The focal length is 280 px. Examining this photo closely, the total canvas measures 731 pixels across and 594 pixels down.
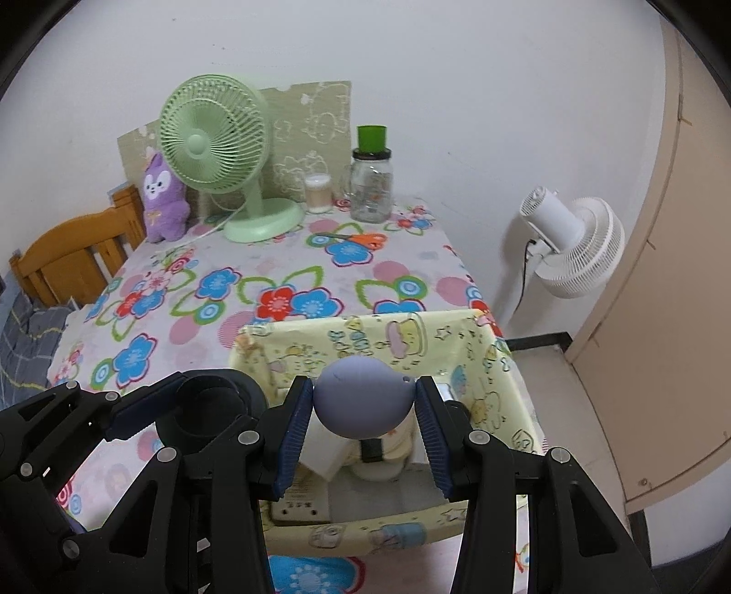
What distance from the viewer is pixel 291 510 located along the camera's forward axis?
16.5cm

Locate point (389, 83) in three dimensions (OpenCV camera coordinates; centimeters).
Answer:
(5.3, -47.4, 43.8)

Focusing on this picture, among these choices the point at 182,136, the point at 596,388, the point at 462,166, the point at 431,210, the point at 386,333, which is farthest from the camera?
the point at 596,388

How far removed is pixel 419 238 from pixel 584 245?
400 millimetres

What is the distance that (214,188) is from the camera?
0.40 meters

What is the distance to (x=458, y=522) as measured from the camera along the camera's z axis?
4.19 inches

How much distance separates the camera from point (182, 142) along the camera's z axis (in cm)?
30.4

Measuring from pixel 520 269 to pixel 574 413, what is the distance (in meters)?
0.73

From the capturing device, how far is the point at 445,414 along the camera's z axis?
8.8 cm

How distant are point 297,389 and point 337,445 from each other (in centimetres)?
9.9

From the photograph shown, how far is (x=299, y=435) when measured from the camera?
9.4 centimetres

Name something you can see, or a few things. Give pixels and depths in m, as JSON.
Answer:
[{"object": "green fan", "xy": [214, 140], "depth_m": 0.311}, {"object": "yellow fabric bin", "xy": [497, 362], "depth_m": 0.182}]

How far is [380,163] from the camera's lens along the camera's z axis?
1.462 feet

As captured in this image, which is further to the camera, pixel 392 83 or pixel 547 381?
pixel 547 381

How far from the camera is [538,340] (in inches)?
44.95

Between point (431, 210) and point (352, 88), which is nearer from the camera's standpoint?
point (352, 88)

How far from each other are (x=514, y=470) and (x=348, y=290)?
0.34 m

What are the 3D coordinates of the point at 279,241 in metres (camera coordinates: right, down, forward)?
(-0.150, -0.128, 0.479)
